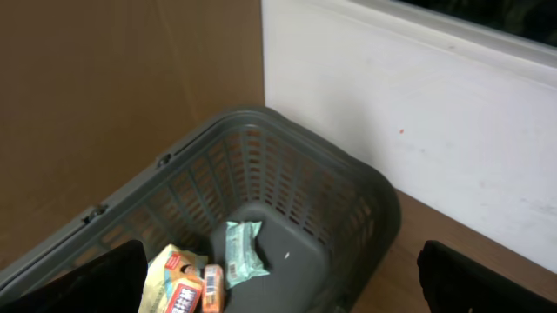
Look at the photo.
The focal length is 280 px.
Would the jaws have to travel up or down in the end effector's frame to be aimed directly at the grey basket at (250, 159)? down
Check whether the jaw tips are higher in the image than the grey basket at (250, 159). no
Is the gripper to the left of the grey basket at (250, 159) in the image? no
